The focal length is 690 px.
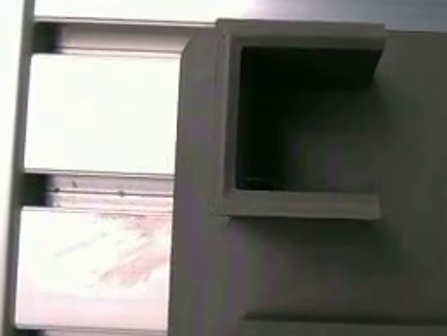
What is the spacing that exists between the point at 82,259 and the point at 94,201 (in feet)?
0.05

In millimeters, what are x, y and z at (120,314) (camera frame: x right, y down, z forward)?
(-26, 37, 178)

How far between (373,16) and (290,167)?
0.04 m

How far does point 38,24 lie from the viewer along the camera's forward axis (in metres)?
0.19

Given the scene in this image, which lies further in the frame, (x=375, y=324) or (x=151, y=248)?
(x=151, y=248)

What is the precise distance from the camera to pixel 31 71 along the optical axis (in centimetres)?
18.5

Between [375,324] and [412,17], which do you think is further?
[412,17]

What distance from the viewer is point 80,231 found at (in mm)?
180

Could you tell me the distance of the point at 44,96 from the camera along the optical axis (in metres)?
0.18

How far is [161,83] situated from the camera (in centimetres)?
18.0

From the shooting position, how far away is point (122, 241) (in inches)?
7.03

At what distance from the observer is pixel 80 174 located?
18.2 cm

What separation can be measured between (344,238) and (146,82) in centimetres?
6.4

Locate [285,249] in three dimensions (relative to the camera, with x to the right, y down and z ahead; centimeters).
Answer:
(1.5, 2.0, 16.7)

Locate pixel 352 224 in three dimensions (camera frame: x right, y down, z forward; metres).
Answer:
(0.032, 0.014, 0.165)

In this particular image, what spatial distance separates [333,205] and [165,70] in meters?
0.07

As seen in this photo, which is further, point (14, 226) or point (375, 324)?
point (14, 226)

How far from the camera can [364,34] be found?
0.426ft

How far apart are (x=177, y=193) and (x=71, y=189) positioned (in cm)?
3.0

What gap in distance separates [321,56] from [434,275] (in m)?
0.06

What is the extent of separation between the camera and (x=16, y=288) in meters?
0.18
